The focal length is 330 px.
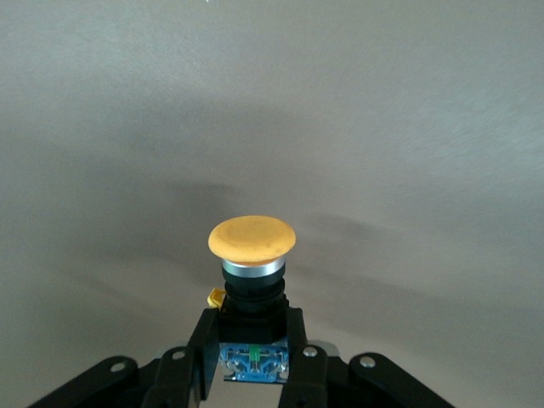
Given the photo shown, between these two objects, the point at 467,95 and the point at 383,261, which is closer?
the point at 467,95

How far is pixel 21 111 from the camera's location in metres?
0.24

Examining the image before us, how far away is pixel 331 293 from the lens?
239 mm

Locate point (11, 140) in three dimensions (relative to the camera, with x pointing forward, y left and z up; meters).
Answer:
(0.245, 0.198, 0.049)

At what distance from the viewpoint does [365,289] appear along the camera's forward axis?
0.23m

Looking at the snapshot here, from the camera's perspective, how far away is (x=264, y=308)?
150 millimetres

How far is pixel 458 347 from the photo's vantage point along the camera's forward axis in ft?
0.77

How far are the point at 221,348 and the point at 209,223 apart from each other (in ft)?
0.34

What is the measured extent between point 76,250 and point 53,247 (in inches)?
0.82

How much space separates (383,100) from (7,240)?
0.31 metres

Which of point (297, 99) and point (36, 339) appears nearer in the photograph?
point (297, 99)

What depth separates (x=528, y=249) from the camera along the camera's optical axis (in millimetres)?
210

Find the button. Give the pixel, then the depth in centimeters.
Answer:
(252,243), 13.9 centimeters

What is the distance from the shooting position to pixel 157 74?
21.8 centimetres

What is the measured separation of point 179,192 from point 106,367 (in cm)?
14.4

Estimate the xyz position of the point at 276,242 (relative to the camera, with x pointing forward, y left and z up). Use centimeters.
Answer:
(14.1, -0.1, -1.6)

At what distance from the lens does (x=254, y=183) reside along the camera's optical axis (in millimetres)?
229

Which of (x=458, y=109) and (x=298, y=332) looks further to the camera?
(x=458, y=109)
